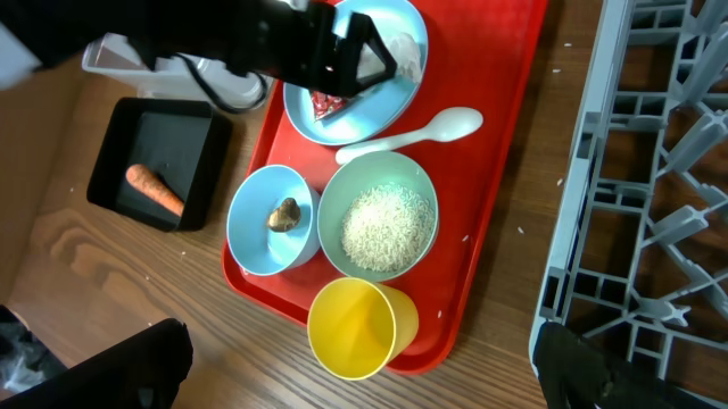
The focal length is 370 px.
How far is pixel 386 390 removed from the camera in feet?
1.119

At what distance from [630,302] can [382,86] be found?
299 millimetres

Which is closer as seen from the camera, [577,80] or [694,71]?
[694,71]

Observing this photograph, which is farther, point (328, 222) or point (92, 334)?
point (92, 334)

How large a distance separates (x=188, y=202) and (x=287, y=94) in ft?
0.622

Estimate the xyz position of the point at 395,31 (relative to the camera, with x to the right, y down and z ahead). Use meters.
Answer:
(0.039, -0.193, 0.411)

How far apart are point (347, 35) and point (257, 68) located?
0.075 meters

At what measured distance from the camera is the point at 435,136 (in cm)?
36.2

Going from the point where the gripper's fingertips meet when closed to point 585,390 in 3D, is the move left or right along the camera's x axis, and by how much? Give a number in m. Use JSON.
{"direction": "right", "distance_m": 0.046}

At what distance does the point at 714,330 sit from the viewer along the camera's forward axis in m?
0.242

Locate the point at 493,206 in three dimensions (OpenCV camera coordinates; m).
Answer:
(0.118, 0.002, 0.327)

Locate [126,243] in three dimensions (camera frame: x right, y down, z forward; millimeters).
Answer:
(-375, 65, 589)

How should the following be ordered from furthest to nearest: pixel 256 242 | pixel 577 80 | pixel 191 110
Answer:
pixel 191 110
pixel 256 242
pixel 577 80

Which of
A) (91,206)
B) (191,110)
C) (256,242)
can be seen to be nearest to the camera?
(256,242)

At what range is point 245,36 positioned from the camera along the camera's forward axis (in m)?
0.260

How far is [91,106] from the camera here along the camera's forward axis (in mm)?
749

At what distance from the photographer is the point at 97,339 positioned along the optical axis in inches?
22.63

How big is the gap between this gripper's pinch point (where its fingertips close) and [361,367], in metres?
0.215

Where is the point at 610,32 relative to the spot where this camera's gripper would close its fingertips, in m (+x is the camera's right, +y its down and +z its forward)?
(0.151, -0.138, 0.125)

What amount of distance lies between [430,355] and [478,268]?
8.6 cm

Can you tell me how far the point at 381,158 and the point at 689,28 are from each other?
251 millimetres

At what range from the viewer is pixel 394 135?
388 mm

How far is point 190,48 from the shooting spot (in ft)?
0.804

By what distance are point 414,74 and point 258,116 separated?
23.0cm

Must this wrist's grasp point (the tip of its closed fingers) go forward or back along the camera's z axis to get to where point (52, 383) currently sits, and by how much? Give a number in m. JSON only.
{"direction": "back", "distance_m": 0.034}

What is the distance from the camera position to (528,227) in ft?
1.024
